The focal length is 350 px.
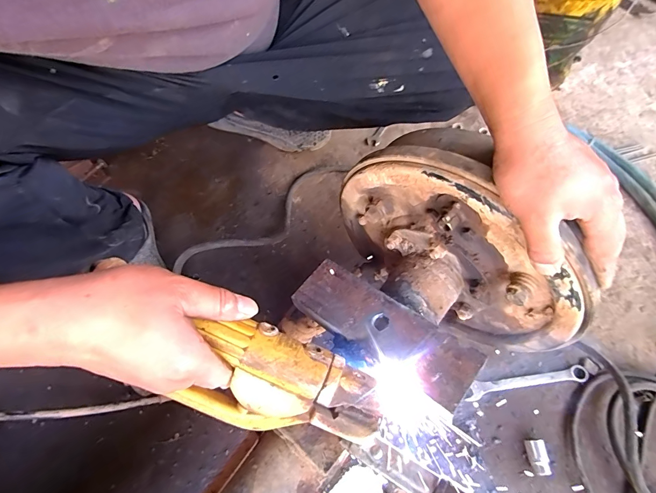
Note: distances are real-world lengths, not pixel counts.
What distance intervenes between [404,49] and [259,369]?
38.7cm

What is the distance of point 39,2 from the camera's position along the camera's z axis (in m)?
0.170

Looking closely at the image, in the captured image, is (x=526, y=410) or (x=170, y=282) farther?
(x=526, y=410)

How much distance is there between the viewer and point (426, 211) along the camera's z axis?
1.251 ft

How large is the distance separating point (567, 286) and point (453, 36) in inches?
9.11

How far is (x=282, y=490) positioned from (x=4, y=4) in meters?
0.365

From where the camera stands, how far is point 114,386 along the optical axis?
0.527 metres

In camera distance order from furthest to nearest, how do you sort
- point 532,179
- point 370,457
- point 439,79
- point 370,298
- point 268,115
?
point 268,115
point 439,79
point 370,298
point 370,457
point 532,179

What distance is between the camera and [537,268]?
0.300 meters

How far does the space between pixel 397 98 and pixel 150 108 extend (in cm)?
30.5

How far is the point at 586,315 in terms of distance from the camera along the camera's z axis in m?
0.327

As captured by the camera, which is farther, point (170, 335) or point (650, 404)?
point (650, 404)

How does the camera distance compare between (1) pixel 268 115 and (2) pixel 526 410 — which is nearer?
(2) pixel 526 410

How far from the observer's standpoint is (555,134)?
259mm

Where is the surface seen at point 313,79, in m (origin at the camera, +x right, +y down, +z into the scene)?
(-0.017, -0.197, 0.418)

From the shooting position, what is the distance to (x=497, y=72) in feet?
0.863

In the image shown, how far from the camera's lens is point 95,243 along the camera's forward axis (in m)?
0.427

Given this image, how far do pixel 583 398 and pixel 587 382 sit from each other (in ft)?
0.076

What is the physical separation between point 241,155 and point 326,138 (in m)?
0.180

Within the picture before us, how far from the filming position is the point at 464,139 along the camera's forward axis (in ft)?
1.137

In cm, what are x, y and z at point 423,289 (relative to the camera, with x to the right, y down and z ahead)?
(10.4, 4.7, 38.2)

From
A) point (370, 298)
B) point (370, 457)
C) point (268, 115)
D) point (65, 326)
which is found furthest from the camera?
point (268, 115)

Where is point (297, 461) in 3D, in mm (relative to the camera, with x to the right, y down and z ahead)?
(-27, 189, 311)
